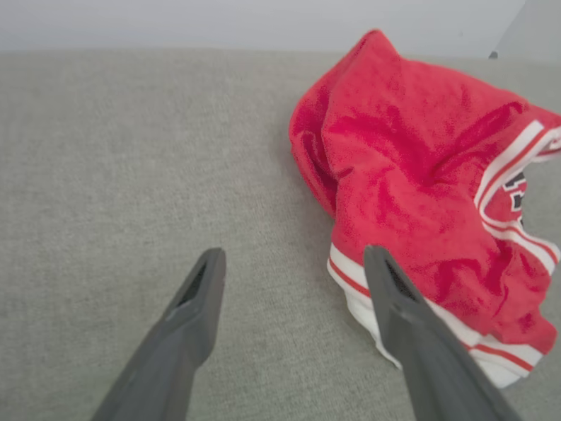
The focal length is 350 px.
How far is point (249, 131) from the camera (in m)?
0.273
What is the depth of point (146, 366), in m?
0.065
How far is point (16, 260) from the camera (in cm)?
18.9
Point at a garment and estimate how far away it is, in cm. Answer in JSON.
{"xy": [416, 140], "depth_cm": 21.4}
